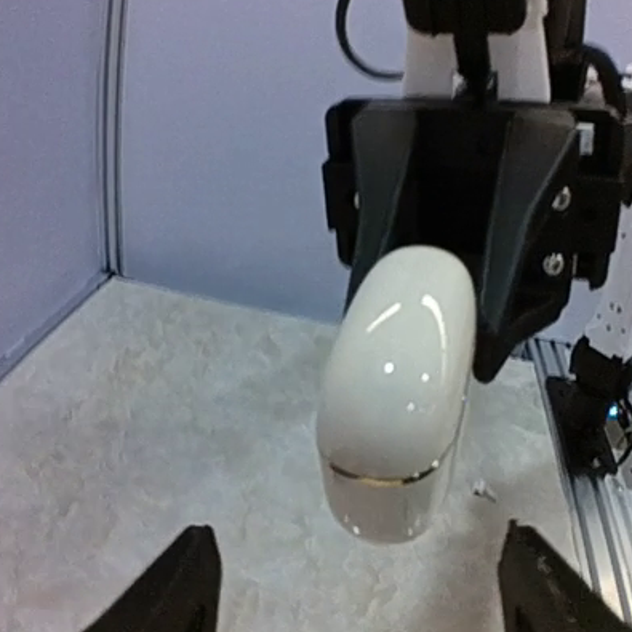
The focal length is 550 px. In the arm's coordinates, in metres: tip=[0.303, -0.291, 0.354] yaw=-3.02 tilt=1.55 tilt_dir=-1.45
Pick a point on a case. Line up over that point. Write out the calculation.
Case: at (399, 388)
Spot straight below the gripper: (358, 557)
Gap right in the picture ≈ -0.001 m
Gap up in the picture ≈ -0.002 m
Picture right, in the arm's axes = (cos(yaw), sin(yaw)) = (cos(-3.02), sin(-3.02)) = (-0.993, -0.121)
Picture up, in the arm's axes = (-sin(yaw), cos(yaw)) = (0.121, -0.993)
Move = gap right · picture right + gap up · picture up = -0.001 · (-0.993, -0.121) + (-0.002) · (0.121, -0.993) = (0.001, 0.002) m
New position = tip + move = (0.303, -0.291) + (0.001, 0.002) = (0.304, -0.289) m
Distance to move = √(0.001² + 0.002²) = 0.002 m
Lined up to begin with (within 0.02 m)? 0.002 < 0.02, so yes
